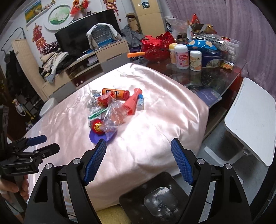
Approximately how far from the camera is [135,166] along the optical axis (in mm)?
196

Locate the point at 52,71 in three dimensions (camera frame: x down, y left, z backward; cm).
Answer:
(-60.9, 124.9, -109.3)

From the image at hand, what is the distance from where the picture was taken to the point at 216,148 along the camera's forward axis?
0.468 meters

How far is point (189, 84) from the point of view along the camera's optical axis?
0.330 meters

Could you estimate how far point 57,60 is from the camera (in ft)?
3.621

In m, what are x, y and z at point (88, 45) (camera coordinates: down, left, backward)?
(-1.148, 0.828, -1.380)

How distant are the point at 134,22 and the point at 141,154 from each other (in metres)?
1.991

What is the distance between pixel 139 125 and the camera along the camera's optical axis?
10.19 inches

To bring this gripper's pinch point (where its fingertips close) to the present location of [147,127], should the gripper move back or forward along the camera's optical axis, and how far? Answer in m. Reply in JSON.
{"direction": "forward", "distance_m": 0.120}

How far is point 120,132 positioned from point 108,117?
0.047m

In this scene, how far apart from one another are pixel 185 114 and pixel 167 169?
18.3 centimetres

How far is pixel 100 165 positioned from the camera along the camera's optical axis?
8.13 inches

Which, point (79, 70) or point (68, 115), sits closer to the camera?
point (68, 115)

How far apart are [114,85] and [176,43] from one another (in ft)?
1.134

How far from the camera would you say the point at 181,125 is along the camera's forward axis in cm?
22.3

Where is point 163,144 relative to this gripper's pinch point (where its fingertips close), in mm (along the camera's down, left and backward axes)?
(27, -53, -81)

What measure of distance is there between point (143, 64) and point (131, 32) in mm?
1387

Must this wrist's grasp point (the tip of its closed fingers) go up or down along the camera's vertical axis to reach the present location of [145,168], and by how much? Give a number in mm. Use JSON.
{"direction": "down", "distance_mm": 86}

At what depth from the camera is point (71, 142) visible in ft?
0.904

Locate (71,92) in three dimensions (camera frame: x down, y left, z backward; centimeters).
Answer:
(-31.9, 102.1, -138.9)

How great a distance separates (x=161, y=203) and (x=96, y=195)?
34.1 cm

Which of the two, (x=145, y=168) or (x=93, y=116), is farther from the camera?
(x=93, y=116)

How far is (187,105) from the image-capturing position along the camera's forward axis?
9.82 inches

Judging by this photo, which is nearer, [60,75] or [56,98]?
[60,75]

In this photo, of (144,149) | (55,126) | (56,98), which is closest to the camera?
(144,149)

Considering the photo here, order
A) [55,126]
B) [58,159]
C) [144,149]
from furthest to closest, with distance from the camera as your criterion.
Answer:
[55,126]
[58,159]
[144,149]

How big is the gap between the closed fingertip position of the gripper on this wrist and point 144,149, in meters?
0.091
